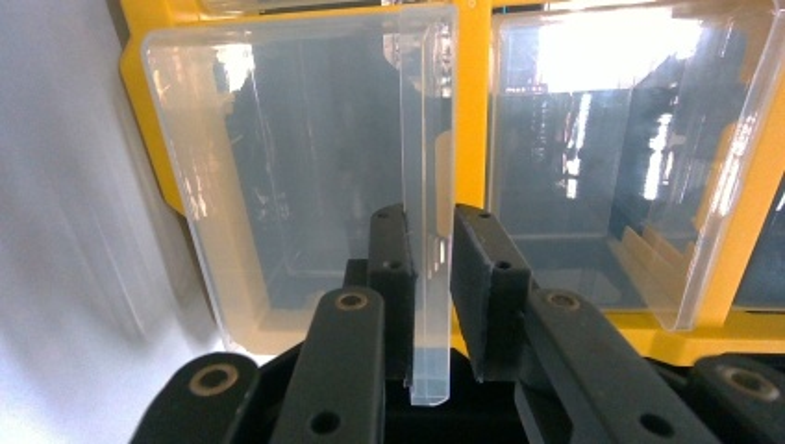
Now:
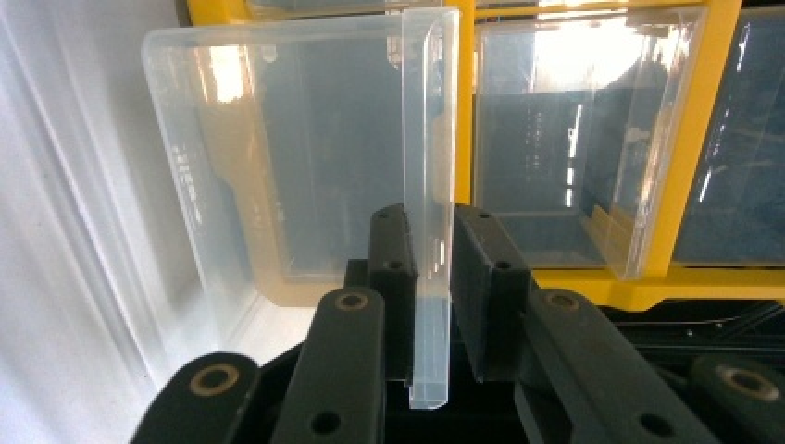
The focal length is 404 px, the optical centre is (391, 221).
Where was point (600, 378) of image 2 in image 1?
on the gripper
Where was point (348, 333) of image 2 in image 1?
on the gripper
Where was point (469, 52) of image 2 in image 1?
[482, 48]
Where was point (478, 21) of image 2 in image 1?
[492, 8]
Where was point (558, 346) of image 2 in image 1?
on the gripper
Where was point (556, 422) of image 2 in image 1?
on the gripper
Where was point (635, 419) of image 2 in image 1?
on the gripper
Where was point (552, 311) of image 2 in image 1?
on the gripper
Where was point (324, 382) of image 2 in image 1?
on the gripper
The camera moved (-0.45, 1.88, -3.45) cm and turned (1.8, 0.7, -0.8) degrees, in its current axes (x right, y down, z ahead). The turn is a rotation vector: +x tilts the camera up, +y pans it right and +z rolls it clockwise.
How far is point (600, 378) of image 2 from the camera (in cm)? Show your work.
In image 1: it moves with the camera, so can't triangulate
Depth ≈ 5.4 cm
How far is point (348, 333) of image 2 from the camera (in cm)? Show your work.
In image 1: it moves with the camera, so can't triangulate
Depth ≈ 6.3 cm
